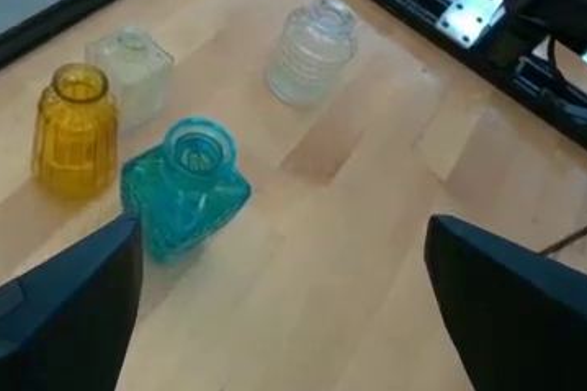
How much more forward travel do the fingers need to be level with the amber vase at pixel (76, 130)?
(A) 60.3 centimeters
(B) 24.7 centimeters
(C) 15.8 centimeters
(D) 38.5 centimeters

(B)

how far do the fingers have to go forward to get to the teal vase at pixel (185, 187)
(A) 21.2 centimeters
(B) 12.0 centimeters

(A)

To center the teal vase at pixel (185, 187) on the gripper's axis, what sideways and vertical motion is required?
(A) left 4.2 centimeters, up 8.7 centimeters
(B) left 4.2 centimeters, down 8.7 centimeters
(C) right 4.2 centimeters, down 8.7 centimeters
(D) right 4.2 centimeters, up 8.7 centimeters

(B)

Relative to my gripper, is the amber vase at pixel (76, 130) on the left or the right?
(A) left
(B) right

(A)

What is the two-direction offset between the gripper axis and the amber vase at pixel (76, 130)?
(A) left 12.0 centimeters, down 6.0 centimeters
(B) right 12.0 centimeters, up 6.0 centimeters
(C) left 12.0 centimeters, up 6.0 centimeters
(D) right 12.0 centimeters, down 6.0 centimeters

(A)

